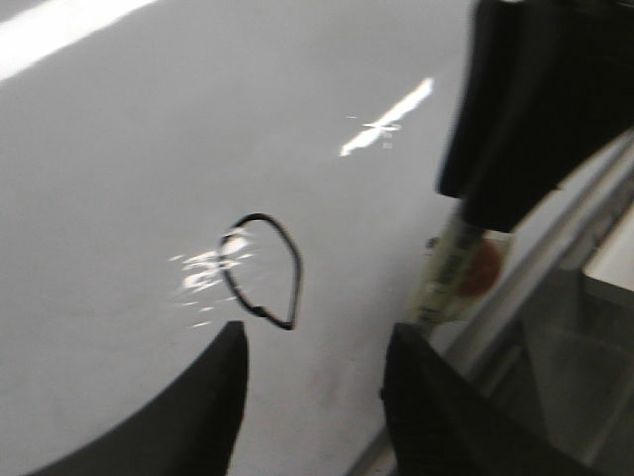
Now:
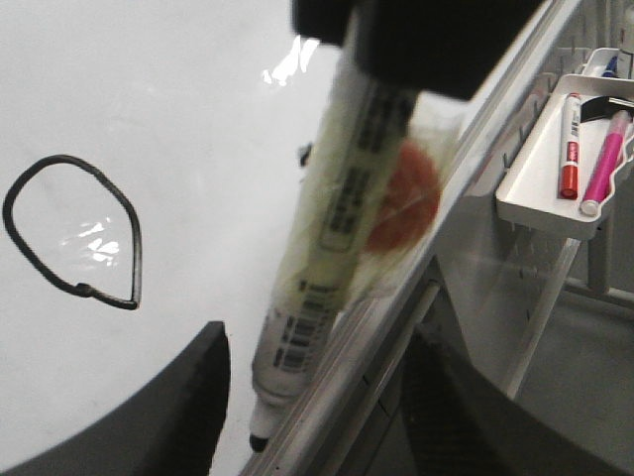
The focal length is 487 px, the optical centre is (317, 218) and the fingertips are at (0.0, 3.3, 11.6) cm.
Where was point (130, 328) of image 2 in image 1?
[286, 343]
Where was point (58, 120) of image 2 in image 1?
[258, 188]
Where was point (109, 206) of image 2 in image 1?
[282, 251]
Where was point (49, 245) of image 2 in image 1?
[241, 276]
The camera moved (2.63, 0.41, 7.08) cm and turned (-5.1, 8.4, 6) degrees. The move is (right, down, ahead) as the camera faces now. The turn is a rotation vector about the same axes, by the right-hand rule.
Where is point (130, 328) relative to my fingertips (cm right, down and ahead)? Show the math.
Same point in image 1: (286, 343)
Lens distortion: small
With the camera's turn undone = (286, 343) rotated by (5.1, -8.4, -6) degrees = (226, 306)
Shift in x = 226 - 130 = 96 px
Pixels from centre = 226 - 317 = -91 px
Depth = (focal length * move right - pixels from centre * move ahead) / shift = (487 * 2.63 - (-91) * 7.08) / 96 = (1280.81 - (-644.28)) / 96 = 1925.09 / 96 = 20.1 cm
Right of the camera = (x - centre x) * depth / focal length = (130 - 317) * 20.1 / 487 = -7.7 cm
Down from the camera = (y - centre y) * depth / focal length = (328 - 218) * 20.1 / 487 = 4.5 cm
From the fingertips = (right, down, depth) - fingertips = (-7.7, 4.5, 20.1) - (0.0, 3.3, 11.6) = (-7.7, 1.2, 8.5) cm
Between the fingers? no
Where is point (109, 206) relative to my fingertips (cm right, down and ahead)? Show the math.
Same point in image 1: (282, 251)
Lens distortion: small
With the camera's turn undone = (282, 251) rotated by (5.1, -8.4, -6) degrees = (211, 215)
Shift in x = 211 - 109 = 102 px
Pixels from centre = 211 - 317 = -106 px
Depth = (focal length * move right - pixels from centre * move ahead) / shift = (487 * 2.63 - (-106) * 7.08) / 102 = (1280.81 - (-750.48)) / 102 = 2031.29 / 102 = 19.9 cm
Right of the camera = (x - centre x) * depth / focal length = (109 - 317) * 19.9 / 487 = -8.5 cm
Down from the camera = (y - centre y) * depth / focal length = (206 - 218) * 19.9 / 487 = -0.5 cm
From the fingertips = (right, down, depth) - fingertips = (-8.5, -0.5, 19.9) - (0.0, 3.3, 11.6) = (-8.5, -3.8, 8.3) cm
Between the fingers? no
